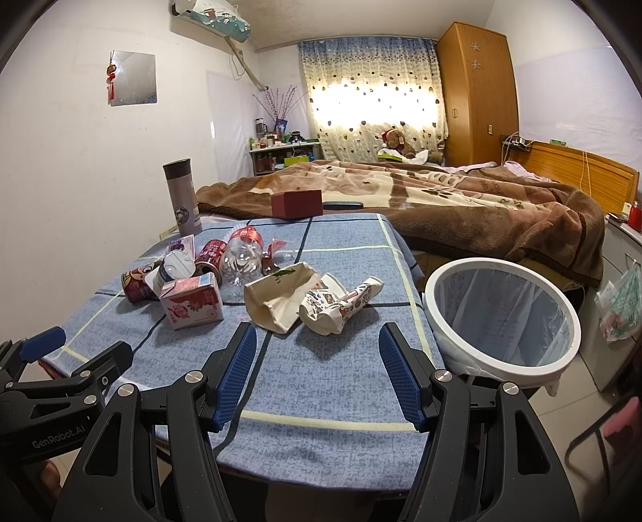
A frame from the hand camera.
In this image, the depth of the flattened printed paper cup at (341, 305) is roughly 22.9 centimeters.
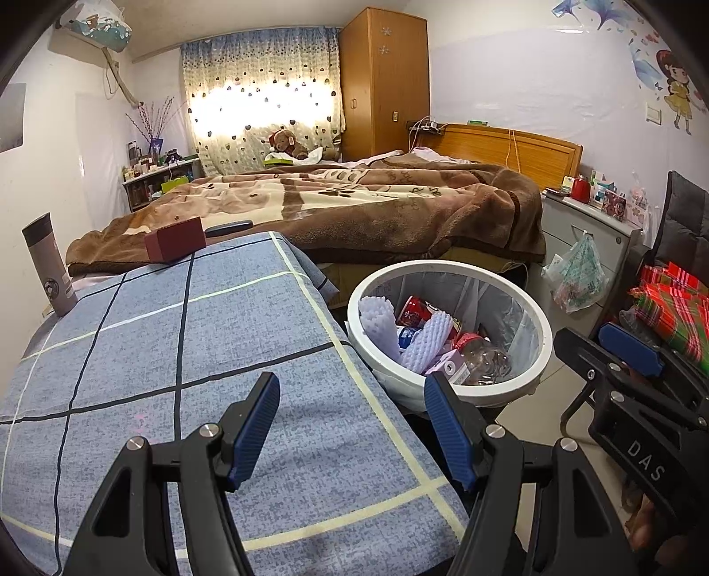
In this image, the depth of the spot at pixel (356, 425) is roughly 18.4 centimeters.
